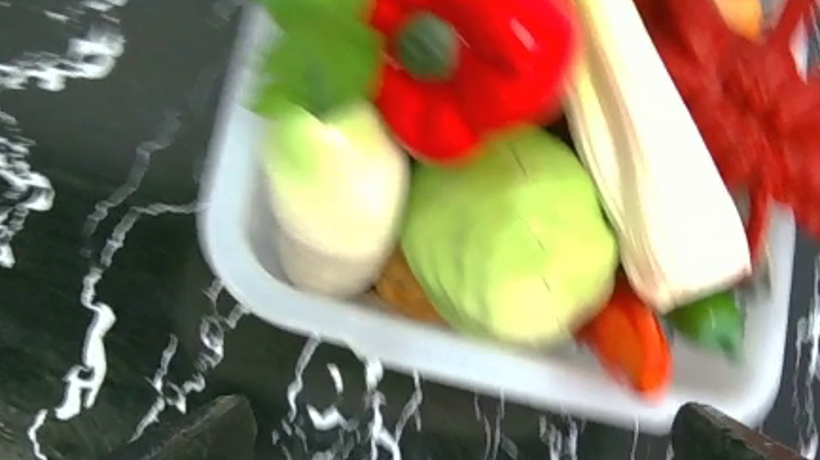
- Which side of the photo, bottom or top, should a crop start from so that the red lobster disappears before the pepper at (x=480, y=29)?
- bottom
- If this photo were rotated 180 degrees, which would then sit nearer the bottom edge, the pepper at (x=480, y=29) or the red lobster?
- the pepper
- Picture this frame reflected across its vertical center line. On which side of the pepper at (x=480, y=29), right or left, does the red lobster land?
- left
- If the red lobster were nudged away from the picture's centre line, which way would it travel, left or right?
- right
